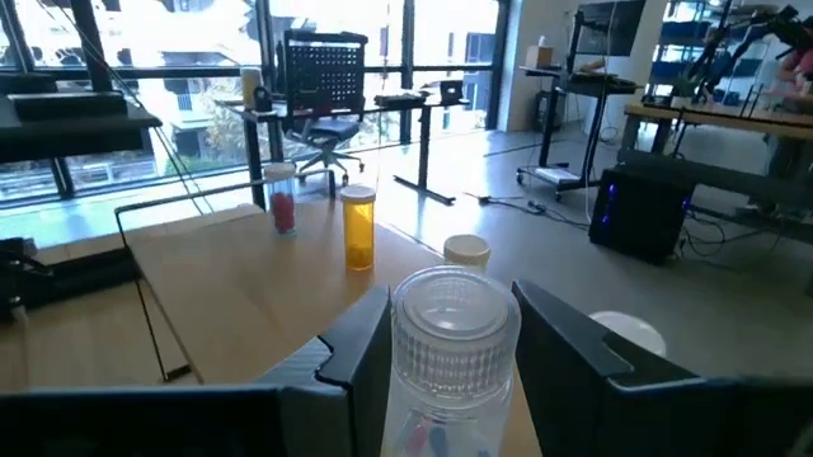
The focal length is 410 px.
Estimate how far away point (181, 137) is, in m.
3.238
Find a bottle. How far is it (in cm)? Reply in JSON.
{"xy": [281, 172], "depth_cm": 34.9}
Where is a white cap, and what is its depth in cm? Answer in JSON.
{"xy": [357, 194], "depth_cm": 29.8}
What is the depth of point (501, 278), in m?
2.198
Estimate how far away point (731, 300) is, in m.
2.110
